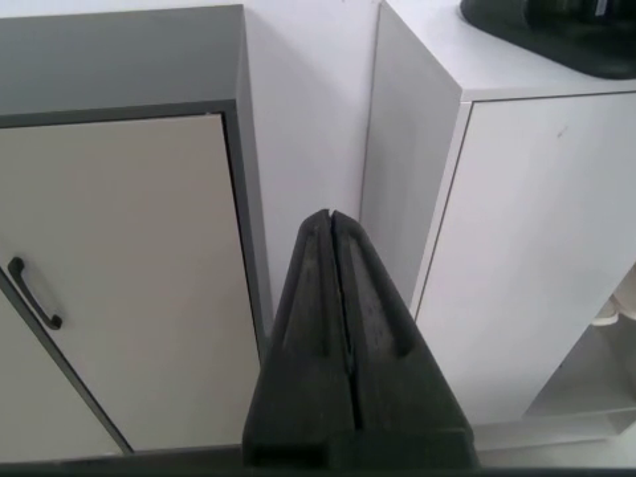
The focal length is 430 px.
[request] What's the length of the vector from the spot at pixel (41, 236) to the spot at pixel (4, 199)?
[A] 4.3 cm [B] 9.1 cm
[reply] [A] 4.3 cm
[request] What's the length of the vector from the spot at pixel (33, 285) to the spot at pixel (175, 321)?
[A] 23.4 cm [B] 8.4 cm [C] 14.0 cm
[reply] [C] 14.0 cm
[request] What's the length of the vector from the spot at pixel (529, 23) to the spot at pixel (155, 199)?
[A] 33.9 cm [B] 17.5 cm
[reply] [A] 33.9 cm
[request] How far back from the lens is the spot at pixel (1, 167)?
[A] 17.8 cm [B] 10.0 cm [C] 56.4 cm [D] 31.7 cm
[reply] [D] 31.7 cm
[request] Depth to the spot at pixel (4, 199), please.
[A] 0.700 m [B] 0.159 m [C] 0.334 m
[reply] [C] 0.334 m
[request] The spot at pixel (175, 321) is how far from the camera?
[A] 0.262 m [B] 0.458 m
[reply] [B] 0.458 m
